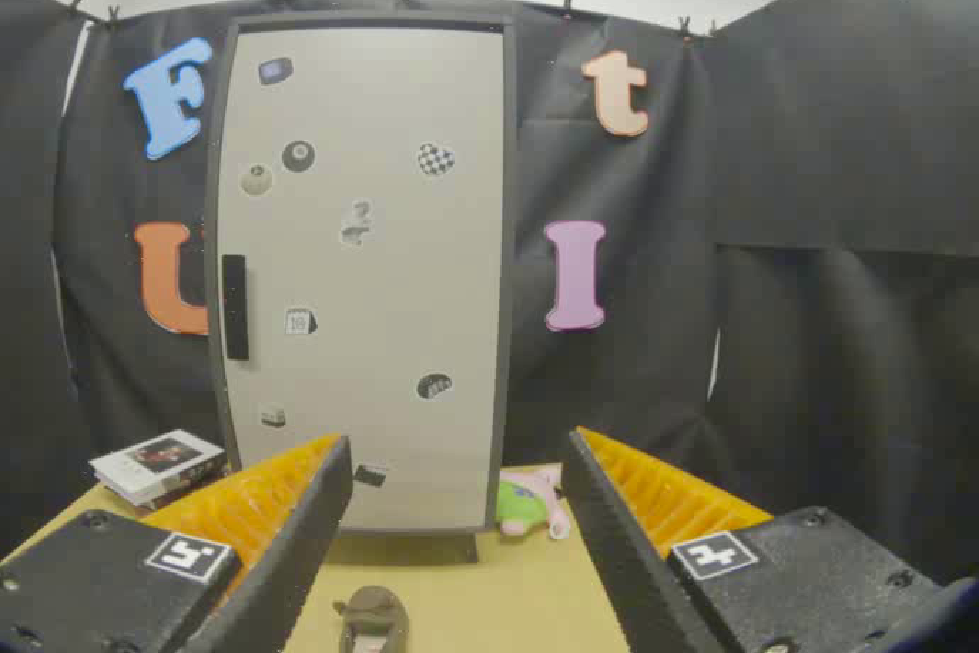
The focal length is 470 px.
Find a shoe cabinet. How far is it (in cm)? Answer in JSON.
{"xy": [364, 268], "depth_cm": 56.3}
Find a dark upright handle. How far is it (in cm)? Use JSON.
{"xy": [234, 307], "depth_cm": 54.8}
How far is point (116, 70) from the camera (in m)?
1.039
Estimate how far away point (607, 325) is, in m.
1.189
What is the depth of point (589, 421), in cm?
121.4
